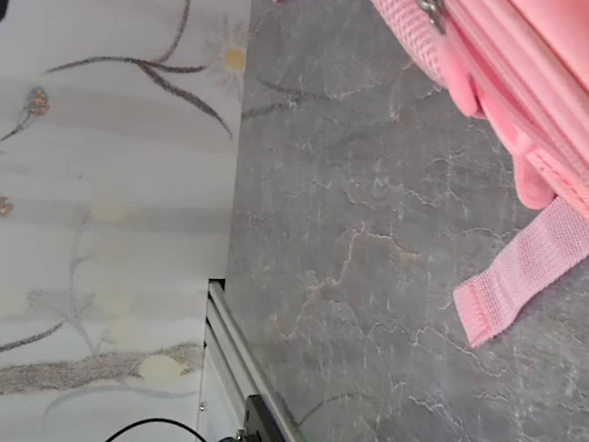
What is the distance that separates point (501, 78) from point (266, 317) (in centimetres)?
37.7

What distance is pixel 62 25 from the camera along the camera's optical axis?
62.0cm

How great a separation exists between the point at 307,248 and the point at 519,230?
0.219m

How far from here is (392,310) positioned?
0.290 meters

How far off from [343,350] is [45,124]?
1.382 feet

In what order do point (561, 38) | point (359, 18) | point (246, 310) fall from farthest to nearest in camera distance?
point (246, 310), point (359, 18), point (561, 38)

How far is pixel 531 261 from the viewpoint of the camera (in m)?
0.191

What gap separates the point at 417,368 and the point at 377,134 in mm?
121

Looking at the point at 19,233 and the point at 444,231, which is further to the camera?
the point at 19,233

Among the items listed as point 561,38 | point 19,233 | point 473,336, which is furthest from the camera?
point 19,233

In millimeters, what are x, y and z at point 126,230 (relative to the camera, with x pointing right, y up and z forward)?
(-171, -12, 664)

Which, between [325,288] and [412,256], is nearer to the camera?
[412,256]

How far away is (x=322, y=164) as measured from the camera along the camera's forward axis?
38.5cm

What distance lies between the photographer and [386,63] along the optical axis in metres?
0.303

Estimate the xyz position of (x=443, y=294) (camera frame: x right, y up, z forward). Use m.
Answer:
(0.069, -0.031, 0.247)

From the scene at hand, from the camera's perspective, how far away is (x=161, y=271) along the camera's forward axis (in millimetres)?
670

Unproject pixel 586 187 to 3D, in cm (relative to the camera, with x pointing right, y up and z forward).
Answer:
(6.8, 0.8, 12.1)

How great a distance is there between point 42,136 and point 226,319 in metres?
0.246

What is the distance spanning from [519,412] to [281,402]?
287 mm

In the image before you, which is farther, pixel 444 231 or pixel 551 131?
pixel 444 231

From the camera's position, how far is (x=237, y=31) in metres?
0.647

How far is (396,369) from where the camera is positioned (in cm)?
28.6

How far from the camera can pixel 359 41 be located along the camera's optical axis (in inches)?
13.16
